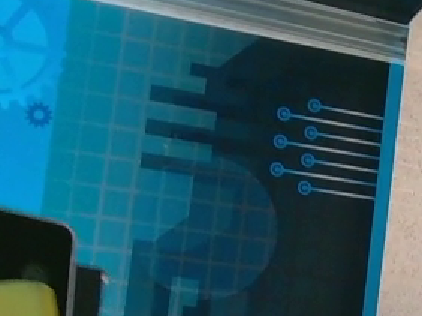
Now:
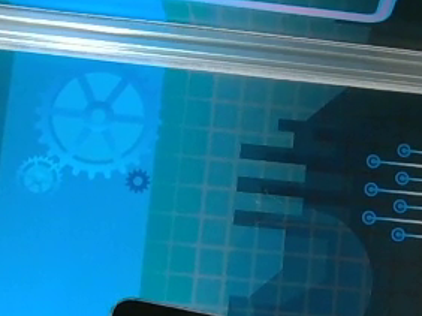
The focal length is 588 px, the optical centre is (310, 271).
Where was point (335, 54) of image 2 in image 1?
[252, 2]
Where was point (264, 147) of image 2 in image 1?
[174, 91]
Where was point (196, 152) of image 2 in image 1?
[103, 89]
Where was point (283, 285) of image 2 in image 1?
[189, 231]
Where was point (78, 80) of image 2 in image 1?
out of view
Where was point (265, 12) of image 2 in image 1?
out of view
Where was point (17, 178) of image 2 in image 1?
out of view
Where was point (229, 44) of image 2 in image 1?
out of view
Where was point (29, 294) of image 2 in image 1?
out of view
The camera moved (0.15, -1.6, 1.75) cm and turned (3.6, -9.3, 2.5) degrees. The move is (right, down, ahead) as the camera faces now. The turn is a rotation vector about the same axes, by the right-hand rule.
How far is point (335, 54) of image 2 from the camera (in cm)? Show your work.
Same point in image 1: (252, 2)
Lens distortion: small
Without the rotation = (252, 2) rotated by (-3.6, 9.3, -2.5) degrees = (337, 47)
Shift in y = 47 - 54 = -7 px, too small to triangulate
Depth ~ 73.7 cm
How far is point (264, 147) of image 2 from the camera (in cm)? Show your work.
Same point in image 1: (174, 91)
Lens distortion: small
Without the rotation = (174, 91) rotated by (-3.6, 9.3, -2.5) degrees = (267, 138)
Shift in y = 138 - 147 = -9 px, too small to triangulate
Depth ~ 74.9 cm
